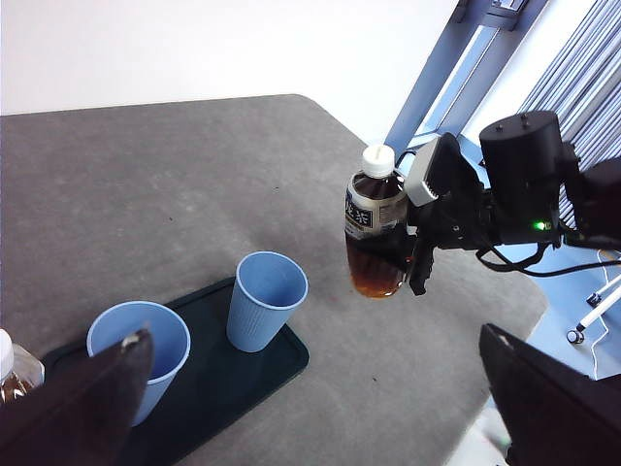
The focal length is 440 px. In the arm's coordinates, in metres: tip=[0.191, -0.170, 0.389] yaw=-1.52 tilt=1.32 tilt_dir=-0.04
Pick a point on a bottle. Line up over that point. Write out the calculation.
Bottle: pixel (375, 199)
Where the gripper would land: below the image
Offset right in the image ≈ 0.105 m
Offset up in the image ≈ 0.318 m
Image right, in the arm's axes = (cos(yaw), sin(yaw)) = (cos(-1.52), sin(-1.52)) = (0.051, -0.999)
Image up, in the arm's axes = (-sin(yaw), cos(yaw)) = (0.999, 0.051)
Move = offset right * image right + offset up * image up = 0.105 * (0.051, -0.999) + 0.318 * (0.999, 0.051) = (0.323, -0.089) m
New position = tip + move = (0.191, -0.170) + (0.323, -0.089) = (0.514, -0.259) m
Length of the move = sqrt(0.323^2 + (-0.089)^2) = 0.335 m
Lined up to begin with (within 0.02 m)? 0.335 >= 0.02, so no
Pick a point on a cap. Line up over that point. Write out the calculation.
Cap: pixel (378, 155)
Where the gripper would land: below the image
Offset right in the image ≈ 0.092 m
Offset up in the image ≈ 0.332 m
Image right, in the arm's axes = (cos(yaw), sin(yaw)) = (cos(-1.52), sin(-1.52)) = (0.051, -0.999)
Image up, in the arm's axes = (-sin(yaw), cos(yaw)) = (0.999, 0.051)
Move = offset right * image right + offset up * image up = 0.092 * (0.051, -0.999) + 0.332 * (0.999, 0.051) = (0.336, -0.075) m
New position = tip + move = (0.191, -0.170) + (0.336, -0.075) = (0.527, -0.245) m
Length of the move = sqrt(0.336^2 + (-0.075)^2) = 0.344 m
Lined up to begin with (within 0.02 m)? 0.344 >= 0.02, so no
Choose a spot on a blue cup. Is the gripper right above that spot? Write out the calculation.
Blue cup: pixel (270, 288)
Where the gripper would land: below the image
Offset right in the image ≈ 0.034 m
Offset up in the image ≈ 0.326 m
Image right, in the arm's axes = (cos(yaw), sin(yaw)) = (cos(-1.52), sin(-1.52)) = (0.051, -0.999)
Image up, in the arm's axes = (-sin(yaw), cos(yaw)) = (0.999, 0.051)
Move = offset right * image right + offset up * image up = 0.034 * (0.051, -0.999) + 0.326 * (0.999, 0.051) = (0.327, -0.017) m
New position = tip + move = (0.191, -0.170) + (0.327, -0.017) = (0.518, -0.187) m
Length of the move = sqrt(0.327^2 + (-0.017)^2) = 0.327 m
Lined up (within 0.02 m)? 0.327 >= 0.02, so no
